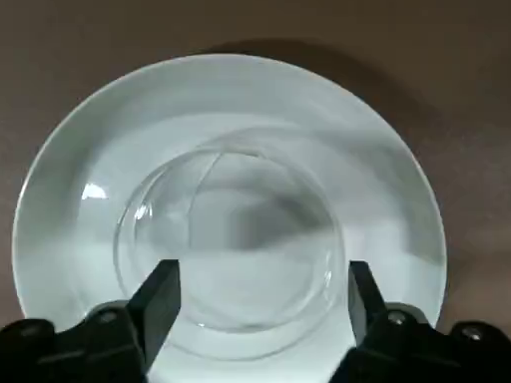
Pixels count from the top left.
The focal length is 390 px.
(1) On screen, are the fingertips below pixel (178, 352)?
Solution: no
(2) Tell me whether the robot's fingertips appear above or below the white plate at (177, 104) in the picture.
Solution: below
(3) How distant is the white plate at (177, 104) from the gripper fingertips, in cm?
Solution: about 8.1 cm
